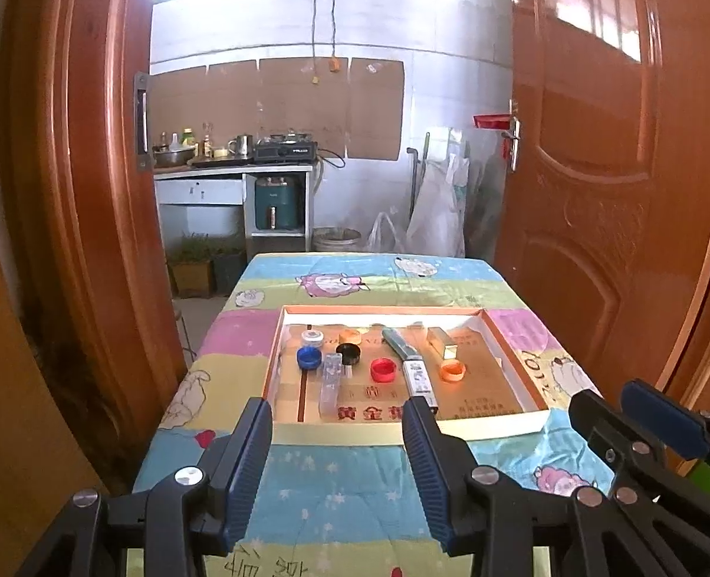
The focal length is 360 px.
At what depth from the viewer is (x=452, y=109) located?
2.065m

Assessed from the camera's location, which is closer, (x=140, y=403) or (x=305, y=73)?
(x=140, y=403)

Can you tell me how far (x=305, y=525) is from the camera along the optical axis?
0.793 feet

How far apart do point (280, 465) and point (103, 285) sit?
0.225 metres

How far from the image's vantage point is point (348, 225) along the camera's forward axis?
2.294 m

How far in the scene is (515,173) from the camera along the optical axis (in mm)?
1088

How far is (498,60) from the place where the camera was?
75.48 inches

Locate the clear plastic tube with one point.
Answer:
[329, 386]

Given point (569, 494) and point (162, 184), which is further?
point (162, 184)

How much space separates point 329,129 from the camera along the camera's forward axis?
2079mm

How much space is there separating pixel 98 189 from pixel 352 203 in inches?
81.27

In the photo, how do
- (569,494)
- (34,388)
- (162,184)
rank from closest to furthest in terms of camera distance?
(34,388) < (569,494) < (162,184)

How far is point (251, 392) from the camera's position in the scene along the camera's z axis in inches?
15.02

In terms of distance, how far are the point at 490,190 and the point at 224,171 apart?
1.311 m

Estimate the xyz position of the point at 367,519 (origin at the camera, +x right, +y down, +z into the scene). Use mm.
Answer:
(12, 187, 251)

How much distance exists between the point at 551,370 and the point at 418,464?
0.437 metres

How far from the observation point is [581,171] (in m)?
0.747

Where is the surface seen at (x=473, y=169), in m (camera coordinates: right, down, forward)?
(0.594, -0.600, 1.676)
